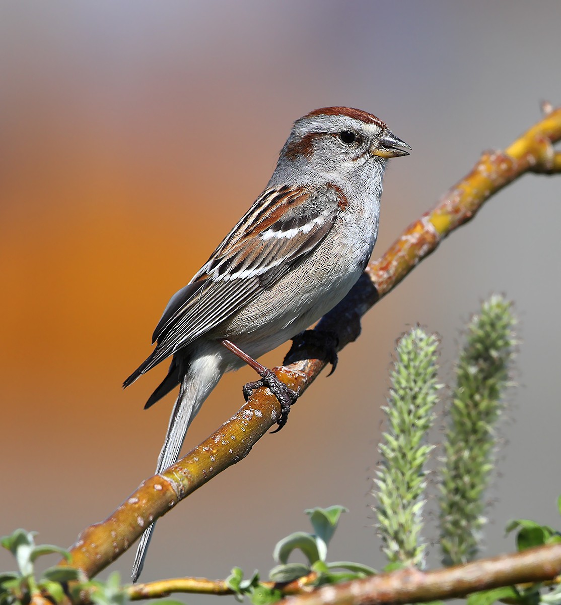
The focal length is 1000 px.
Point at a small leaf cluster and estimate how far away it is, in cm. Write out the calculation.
Location: (315, 551)
Edges: (275, 560), (374, 569)
Size in the image = sqrt((374 - 275)^2 + (569 - 560)^2) = 99 px
True size ≈ 2.8 cm
Distance from the camera = focal length * true size / size in the image = 1000 * 2.8 / 99 = 28.3 cm
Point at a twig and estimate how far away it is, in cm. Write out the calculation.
Location: (208, 588)
Edges: (125, 590), (313, 581)
Size in the image = sqrt((313 - 125)^2 + (590 - 581)^2) = 188 px
True size ≈ 5.3 cm
Distance from the camera = focal length * true size / size in the image = 1000 * 5.3 / 188 = 28.2 cm
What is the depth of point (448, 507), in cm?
33.5
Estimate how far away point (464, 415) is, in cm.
34.8
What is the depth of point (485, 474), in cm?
34.1
